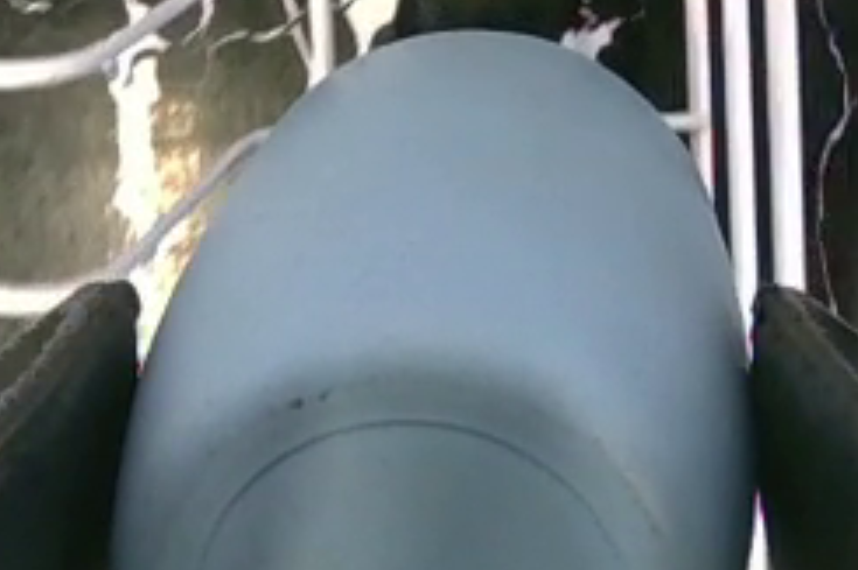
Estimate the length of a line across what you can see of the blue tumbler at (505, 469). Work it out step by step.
Physical span ≈ 5.4 cm
Endpoints: (136, 406), (750, 512)
Apparent span = √((750 - 136)² + (512 - 406)²) = 623 px
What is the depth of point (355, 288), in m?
0.112
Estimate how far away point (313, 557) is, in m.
0.109
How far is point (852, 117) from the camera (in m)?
0.243
